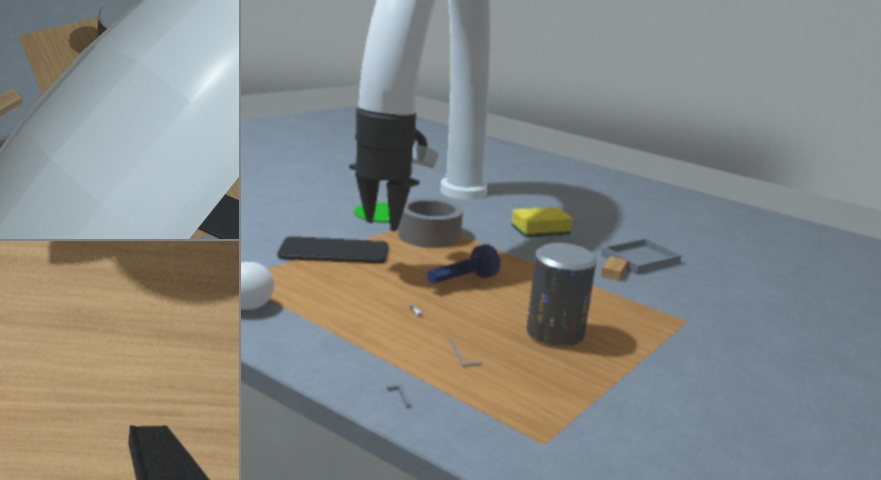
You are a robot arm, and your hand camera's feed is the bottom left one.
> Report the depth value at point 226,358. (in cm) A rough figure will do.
18 centimetres
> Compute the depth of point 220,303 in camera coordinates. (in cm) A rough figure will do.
17 centimetres
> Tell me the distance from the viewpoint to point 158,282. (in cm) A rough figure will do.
16 centimetres
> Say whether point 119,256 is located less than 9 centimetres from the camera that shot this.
No
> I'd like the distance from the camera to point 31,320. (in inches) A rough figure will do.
6 inches
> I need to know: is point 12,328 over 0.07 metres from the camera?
Yes
